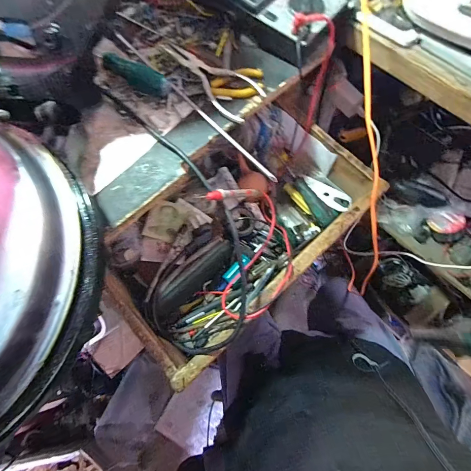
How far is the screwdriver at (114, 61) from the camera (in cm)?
38.3
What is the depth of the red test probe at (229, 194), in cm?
36.4
